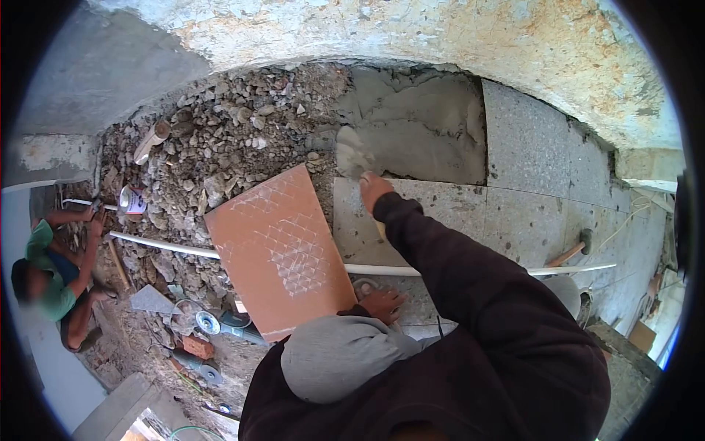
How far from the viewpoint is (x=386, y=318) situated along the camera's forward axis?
1.582 ft

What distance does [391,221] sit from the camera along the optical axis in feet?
1.273

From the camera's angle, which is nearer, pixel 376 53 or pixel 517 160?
pixel 376 53

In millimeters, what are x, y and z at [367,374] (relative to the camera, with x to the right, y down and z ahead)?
(24, 182, 236)

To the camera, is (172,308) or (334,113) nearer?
(334,113)

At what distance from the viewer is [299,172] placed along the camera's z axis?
488mm

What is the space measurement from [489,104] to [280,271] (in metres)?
0.700

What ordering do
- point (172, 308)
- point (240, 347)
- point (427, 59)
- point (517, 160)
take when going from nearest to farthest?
point (427, 59)
point (517, 160)
point (172, 308)
point (240, 347)

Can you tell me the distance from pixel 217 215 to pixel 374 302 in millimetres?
438

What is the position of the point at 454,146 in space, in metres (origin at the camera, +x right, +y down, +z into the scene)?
(0.267, -0.200, 0.499)

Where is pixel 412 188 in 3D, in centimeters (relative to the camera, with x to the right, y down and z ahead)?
(15.4, -9.1, 51.7)

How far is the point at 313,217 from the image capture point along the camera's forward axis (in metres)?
0.502

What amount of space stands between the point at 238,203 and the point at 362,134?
339mm

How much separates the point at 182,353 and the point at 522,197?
1331 mm

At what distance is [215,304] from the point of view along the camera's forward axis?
609 millimetres

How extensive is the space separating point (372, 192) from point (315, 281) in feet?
0.818

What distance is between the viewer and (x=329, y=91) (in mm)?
500

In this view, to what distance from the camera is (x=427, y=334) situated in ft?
1.885

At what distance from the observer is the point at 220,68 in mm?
418

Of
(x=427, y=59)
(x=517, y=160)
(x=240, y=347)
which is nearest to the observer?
(x=427, y=59)

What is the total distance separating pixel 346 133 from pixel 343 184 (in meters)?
0.124

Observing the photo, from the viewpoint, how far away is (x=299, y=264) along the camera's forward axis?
0.517m
